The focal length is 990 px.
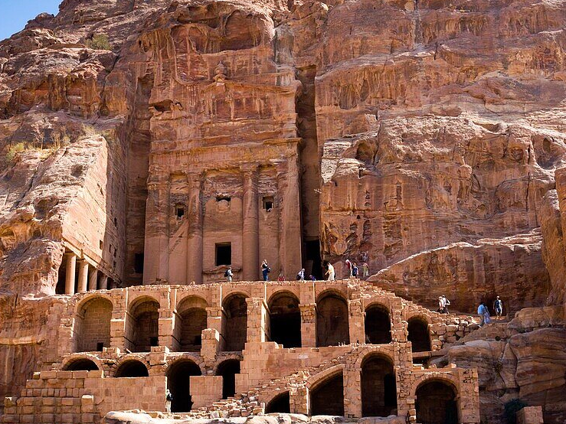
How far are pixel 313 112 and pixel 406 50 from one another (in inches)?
265

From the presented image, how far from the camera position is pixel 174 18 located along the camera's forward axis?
62629 millimetres

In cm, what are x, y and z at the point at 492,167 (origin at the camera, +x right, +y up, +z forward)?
(1107, 238, 5315)

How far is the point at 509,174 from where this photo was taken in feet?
172

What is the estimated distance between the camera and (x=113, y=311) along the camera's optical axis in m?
47.9

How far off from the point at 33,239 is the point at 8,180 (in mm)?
5963

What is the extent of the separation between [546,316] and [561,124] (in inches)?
632

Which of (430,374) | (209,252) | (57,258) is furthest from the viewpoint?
(209,252)

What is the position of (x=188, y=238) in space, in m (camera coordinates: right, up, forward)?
(-5.48, -1.54, 57.43)

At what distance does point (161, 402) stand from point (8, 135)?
22.6 m

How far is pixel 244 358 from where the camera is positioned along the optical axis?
44.2 meters

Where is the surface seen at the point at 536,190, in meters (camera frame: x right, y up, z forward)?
(12.85, 1.11, 51.01)

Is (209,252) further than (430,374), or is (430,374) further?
(209,252)

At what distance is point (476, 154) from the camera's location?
53259mm

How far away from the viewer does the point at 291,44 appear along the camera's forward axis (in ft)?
204

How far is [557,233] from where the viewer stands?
42.1 m

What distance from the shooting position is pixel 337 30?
60407 millimetres

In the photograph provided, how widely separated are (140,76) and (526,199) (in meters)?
25.3

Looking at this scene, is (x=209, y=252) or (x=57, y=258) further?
(x=209, y=252)

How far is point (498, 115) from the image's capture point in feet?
181

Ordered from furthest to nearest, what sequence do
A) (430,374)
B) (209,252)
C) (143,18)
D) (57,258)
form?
(143,18)
(209,252)
(57,258)
(430,374)

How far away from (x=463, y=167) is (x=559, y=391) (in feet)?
52.9
